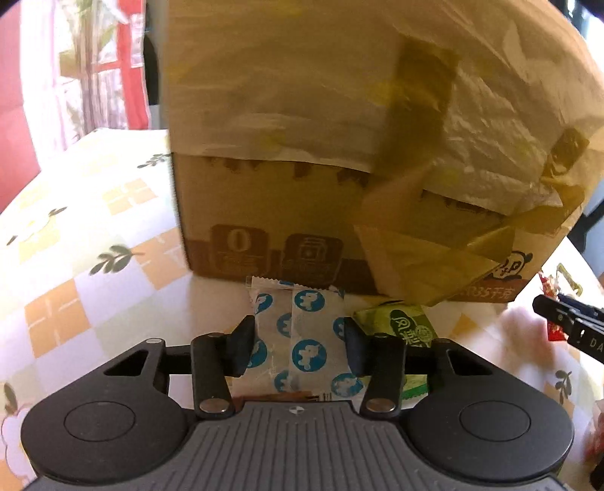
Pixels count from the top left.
How much more distant from the viewpoint is the cardboard box at pixel (272, 212) than the spot at (318, 132) in cm? Just the number. Answer: 3.3
Let me know how far beyond the spot at (415, 193) the green packet at pixel (408, 325) sits along the viewing direction. I need it in cm. Just the number. Answer: 3.6
what depth is the checked tablecloth at pixel (76, 264) at
I need it in cm. Just the number. Answer: 18.1
Camera-to-spot at (98, 194) range in cm? Just the number. Answer: 24.7
From this vantage point, how far off is the spot at (224, 131) in cm? Just the number. Answer: 11.8
closer to camera: the spot at (86, 213) or the spot at (483, 330)? Answer: spot at (483, 330)
What's the distance from my viewpoint to the spot at (161, 253) in cm? Just the number. Answer: 20.4
